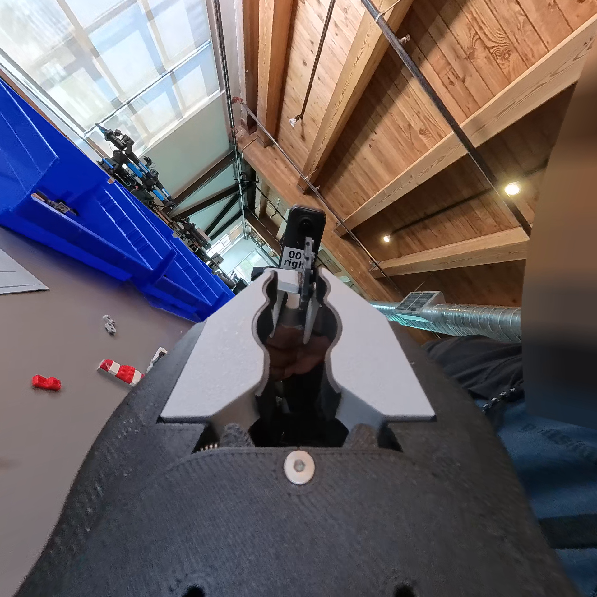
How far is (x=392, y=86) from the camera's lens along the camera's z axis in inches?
101.89

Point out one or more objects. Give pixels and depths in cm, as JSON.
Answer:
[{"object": "thin dark grey Lego plate", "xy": [307, 258], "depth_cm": 15.2}, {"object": "grey table", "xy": [64, 436], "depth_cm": 16.9}]

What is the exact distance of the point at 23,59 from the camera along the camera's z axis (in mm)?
2134

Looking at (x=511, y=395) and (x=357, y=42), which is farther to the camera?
(x=357, y=42)

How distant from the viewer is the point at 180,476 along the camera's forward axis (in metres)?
0.049

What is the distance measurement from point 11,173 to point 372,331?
1.481 feet

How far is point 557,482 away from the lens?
0.197 m

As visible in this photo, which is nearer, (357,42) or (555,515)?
(555,515)

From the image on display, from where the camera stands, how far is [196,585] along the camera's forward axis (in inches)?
1.48

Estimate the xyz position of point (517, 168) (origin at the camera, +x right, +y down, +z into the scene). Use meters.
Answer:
(1.980, -1.181, 2.267)

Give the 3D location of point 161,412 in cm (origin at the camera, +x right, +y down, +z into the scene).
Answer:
(-3.5, 2.9, 6.4)

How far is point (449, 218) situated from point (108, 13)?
412.7 cm

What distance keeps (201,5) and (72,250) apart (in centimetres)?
411.8

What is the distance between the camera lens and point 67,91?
254.1cm

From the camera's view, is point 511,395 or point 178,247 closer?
point 511,395

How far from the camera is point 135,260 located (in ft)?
1.399

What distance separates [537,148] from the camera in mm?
2069

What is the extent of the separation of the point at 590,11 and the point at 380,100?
1648mm
